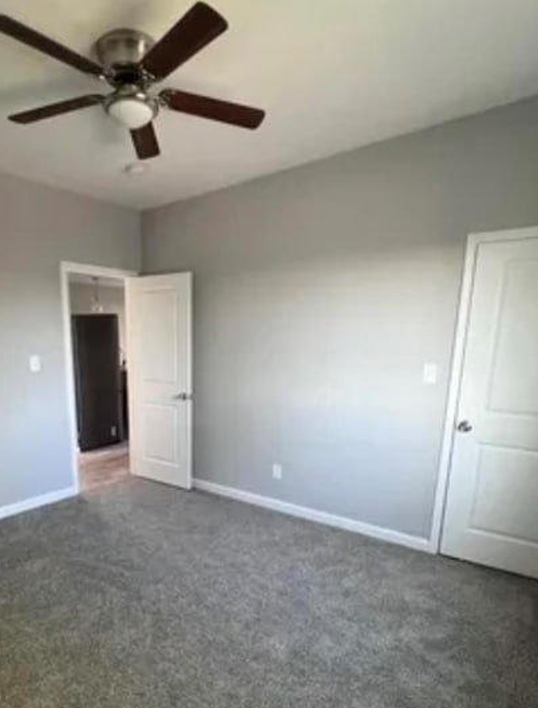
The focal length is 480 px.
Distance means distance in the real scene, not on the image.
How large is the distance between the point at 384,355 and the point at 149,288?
227 centimetres

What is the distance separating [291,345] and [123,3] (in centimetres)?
233

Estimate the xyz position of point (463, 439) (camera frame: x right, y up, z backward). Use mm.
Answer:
(1202, -569, -3130)

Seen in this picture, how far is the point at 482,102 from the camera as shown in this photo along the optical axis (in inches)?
118

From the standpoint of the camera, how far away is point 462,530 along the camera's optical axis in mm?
3118

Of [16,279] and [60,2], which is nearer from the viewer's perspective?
[60,2]

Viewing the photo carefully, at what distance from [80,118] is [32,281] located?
4.67ft

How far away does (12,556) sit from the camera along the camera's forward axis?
2786 mm

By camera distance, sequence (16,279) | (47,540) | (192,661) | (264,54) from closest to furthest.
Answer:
(192,661)
(264,54)
(47,540)
(16,279)

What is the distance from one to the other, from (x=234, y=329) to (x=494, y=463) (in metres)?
2.17

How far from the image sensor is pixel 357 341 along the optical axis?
3.52 m

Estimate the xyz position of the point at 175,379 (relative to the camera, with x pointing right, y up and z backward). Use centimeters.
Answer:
(-88, -26, -438)

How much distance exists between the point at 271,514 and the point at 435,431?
1.44m

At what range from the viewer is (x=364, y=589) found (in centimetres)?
268

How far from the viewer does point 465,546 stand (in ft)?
10.2

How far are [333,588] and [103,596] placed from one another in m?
1.33

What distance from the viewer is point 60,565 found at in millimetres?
2708

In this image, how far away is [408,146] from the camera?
3.35 m

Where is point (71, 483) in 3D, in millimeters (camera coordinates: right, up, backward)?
(-1775, -1169, -3968)

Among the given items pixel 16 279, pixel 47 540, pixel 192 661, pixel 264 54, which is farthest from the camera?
pixel 16 279

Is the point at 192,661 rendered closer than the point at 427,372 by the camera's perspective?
Yes

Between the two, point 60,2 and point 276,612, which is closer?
point 60,2

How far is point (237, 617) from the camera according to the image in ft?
7.55
